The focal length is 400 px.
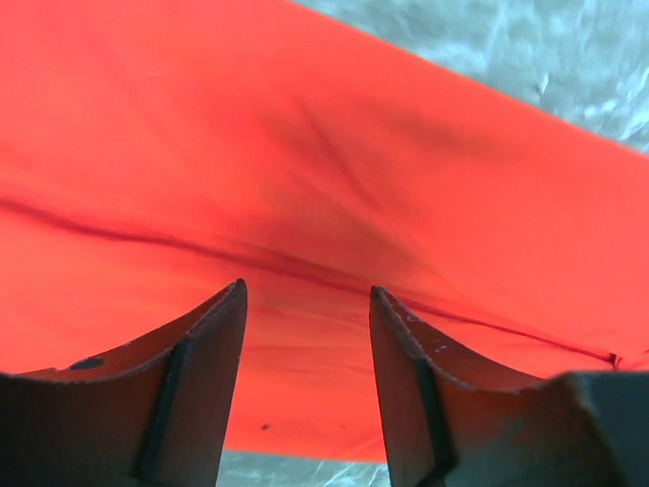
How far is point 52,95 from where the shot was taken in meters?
0.145

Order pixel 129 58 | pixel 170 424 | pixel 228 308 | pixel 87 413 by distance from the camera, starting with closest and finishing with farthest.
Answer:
pixel 87 413 → pixel 170 424 → pixel 228 308 → pixel 129 58

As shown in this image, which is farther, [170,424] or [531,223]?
[531,223]

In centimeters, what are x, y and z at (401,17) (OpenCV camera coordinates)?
(3.2, -9.3, 16.0)

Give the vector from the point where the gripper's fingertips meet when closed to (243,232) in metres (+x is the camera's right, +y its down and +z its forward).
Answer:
(-0.030, -0.024, 0.031)

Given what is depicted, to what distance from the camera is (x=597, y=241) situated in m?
0.229

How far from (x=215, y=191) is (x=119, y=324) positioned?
0.079 m

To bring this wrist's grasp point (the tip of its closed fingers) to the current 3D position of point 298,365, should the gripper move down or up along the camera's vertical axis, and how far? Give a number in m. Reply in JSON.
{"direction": "down", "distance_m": 0.048}

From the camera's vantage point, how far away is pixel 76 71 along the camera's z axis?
0.143 metres

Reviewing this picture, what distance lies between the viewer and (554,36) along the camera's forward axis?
177mm

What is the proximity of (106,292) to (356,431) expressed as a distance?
0.166 m

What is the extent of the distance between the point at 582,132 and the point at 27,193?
0.836 ft

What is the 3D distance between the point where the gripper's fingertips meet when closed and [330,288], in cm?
5.4

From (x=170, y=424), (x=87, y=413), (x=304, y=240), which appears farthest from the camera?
(x=304, y=240)

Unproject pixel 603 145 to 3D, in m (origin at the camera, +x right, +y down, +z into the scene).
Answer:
(0.146, -0.052, 0.205)

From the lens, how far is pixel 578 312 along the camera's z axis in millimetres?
247

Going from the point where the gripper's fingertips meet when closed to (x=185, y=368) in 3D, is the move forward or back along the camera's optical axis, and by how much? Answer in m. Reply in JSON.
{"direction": "back", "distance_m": 0.063}

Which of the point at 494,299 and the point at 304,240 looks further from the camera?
the point at 494,299

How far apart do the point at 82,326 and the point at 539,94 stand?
0.240 metres

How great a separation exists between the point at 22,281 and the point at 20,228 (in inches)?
0.95

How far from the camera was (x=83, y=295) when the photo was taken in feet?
0.578

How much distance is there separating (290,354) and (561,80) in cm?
19.0

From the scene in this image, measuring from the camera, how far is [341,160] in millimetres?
178

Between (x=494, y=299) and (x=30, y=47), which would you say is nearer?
(x=30, y=47)

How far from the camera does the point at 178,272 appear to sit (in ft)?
0.595

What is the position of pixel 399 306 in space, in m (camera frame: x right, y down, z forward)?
(0.023, 0.018, 0.121)

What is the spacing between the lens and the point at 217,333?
11.1 cm
